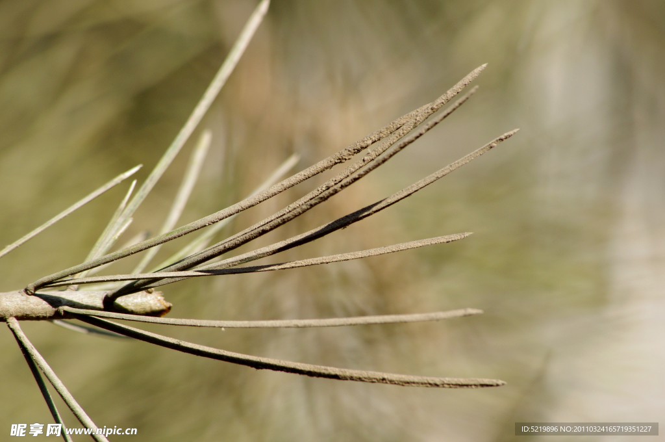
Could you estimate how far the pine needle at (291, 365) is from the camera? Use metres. About 0.066 metres from the camera.
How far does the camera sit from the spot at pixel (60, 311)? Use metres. About 0.073 metres.
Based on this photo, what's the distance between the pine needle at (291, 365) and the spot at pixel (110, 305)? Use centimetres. I get 3.4 centimetres.
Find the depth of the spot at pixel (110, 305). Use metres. 0.075 metres or so.
